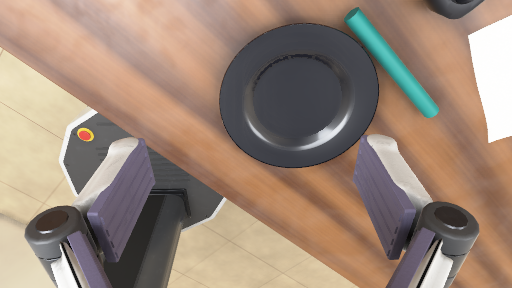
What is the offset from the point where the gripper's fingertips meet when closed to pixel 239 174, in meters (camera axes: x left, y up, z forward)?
(0.019, -0.030, 0.250)

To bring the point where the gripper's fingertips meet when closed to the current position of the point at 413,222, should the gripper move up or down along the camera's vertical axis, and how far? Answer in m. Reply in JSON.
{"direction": "down", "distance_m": 0.018}

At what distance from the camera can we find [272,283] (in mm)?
1819

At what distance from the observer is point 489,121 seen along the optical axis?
344 millimetres

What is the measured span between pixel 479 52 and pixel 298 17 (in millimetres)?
179

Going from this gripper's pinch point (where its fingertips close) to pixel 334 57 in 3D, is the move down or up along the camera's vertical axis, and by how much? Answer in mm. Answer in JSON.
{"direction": "up", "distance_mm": 88}

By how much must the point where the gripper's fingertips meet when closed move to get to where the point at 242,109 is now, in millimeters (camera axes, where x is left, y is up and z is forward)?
(13, 43, 185)

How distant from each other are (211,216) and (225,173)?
80.5 cm

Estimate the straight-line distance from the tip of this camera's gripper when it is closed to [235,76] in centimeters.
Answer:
18.1

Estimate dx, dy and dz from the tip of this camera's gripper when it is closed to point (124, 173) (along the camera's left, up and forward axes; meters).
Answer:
(0.046, -0.003, -0.022)

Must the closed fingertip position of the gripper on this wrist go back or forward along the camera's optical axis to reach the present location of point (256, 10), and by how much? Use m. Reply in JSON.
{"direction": "forward", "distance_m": 0.145}

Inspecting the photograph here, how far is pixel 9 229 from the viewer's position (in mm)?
1475

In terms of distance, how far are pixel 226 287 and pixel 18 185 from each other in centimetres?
118.8

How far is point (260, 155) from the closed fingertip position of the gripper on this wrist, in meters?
0.22

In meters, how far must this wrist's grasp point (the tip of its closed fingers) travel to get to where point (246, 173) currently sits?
0.25

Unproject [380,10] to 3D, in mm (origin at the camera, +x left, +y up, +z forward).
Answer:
(-112, 120, 281)

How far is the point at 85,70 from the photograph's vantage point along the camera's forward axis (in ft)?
1.02

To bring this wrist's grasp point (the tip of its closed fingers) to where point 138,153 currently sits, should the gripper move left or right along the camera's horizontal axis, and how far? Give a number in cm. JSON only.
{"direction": "left", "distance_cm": 4.6}

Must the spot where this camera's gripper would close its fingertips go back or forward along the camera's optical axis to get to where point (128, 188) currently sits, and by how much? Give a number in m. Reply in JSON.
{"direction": "back", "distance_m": 0.020}

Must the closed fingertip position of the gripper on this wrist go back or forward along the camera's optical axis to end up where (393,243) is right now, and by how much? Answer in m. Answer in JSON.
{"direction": "back", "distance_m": 0.033}
